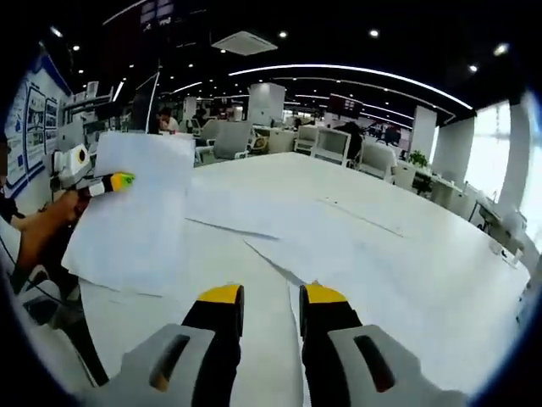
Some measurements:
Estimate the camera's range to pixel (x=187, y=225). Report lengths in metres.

approximately 0.312 m

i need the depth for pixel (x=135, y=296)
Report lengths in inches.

approximately 6.2 in

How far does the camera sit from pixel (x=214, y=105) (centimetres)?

approximately 437.5 cm

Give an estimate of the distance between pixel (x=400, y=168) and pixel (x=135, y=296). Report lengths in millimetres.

approximately 3155 mm

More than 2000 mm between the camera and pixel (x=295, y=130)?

yes

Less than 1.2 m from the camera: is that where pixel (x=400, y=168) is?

no

